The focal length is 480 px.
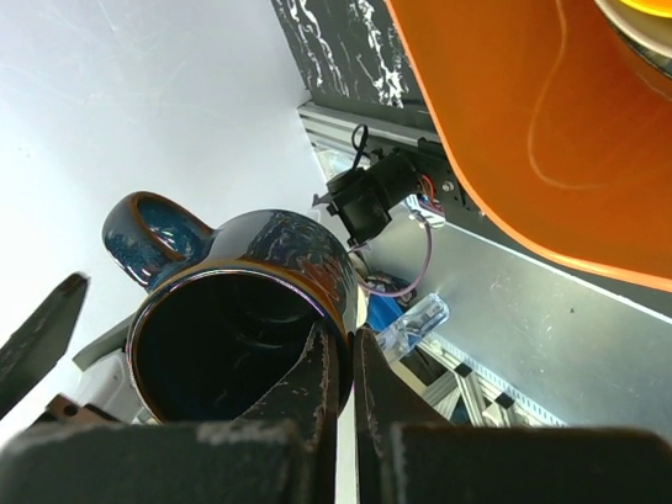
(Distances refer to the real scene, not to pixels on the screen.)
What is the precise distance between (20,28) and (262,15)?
0.339 metres

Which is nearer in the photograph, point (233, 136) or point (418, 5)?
point (418, 5)

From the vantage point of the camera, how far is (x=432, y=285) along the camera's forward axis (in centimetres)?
84.8

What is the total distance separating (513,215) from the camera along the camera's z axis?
0.916 feet

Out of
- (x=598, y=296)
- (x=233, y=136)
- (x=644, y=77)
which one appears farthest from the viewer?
(x=233, y=136)

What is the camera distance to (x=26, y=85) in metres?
0.673

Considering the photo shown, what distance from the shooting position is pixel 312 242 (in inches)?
5.98

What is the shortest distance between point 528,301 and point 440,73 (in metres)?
0.429

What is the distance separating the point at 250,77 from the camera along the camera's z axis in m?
0.824

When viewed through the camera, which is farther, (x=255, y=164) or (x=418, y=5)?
(x=255, y=164)

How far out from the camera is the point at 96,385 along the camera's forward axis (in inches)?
17.64

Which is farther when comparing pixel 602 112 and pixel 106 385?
pixel 106 385

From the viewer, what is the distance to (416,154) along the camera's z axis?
0.628 m

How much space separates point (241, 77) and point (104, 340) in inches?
19.63

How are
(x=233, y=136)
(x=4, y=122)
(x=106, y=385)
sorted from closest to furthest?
(x=106, y=385) < (x=4, y=122) < (x=233, y=136)

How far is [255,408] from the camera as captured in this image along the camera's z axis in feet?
0.274

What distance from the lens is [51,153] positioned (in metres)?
0.716

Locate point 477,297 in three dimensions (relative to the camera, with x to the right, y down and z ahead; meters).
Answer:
(0.218, 0.070, 0.733)

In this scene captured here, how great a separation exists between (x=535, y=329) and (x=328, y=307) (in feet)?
1.942

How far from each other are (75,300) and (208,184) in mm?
697

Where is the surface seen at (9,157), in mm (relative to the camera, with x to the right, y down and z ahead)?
(-458, -133, 693)

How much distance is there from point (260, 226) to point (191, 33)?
709 millimetres

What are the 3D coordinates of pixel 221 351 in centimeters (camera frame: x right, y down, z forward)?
(-4.1, 3.6, 17.3)
